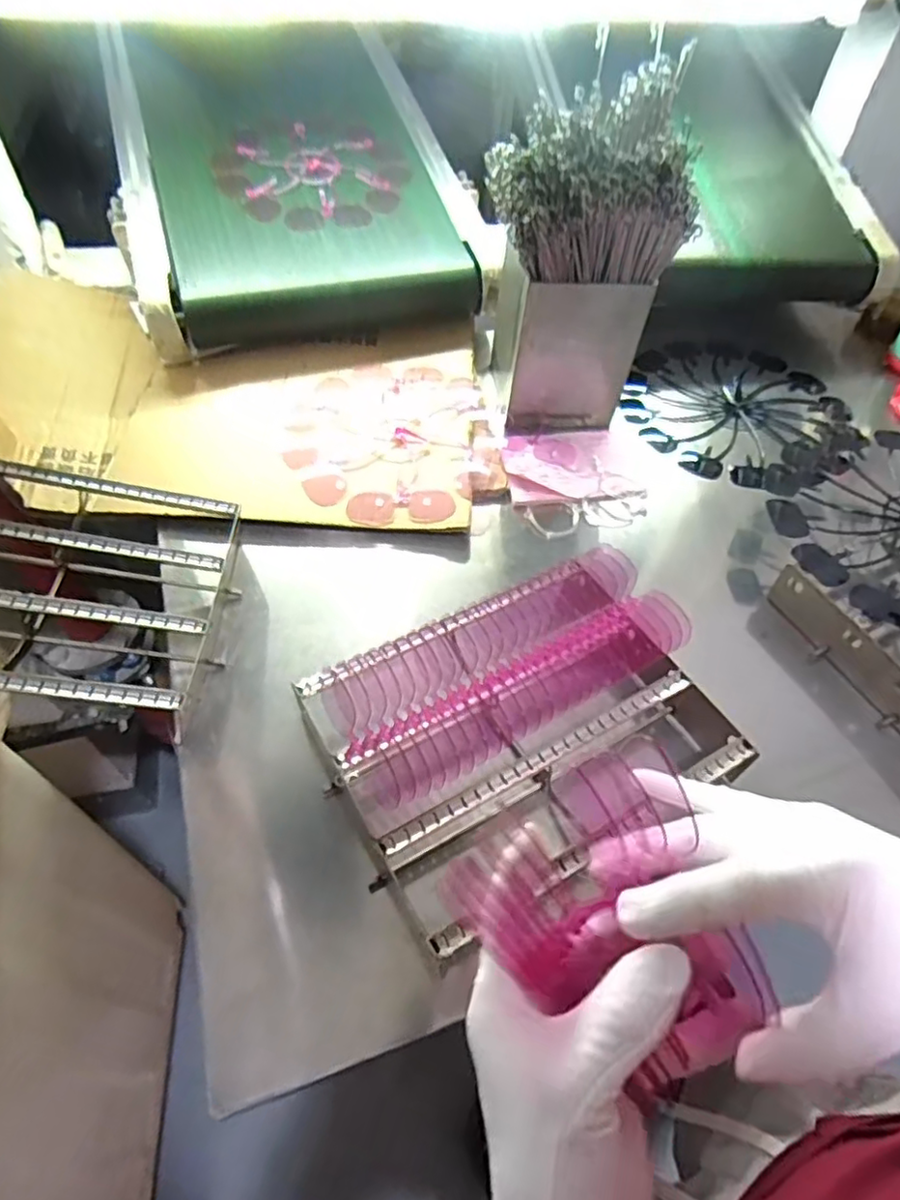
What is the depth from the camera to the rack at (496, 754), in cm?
56.0
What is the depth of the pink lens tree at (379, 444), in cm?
80.6
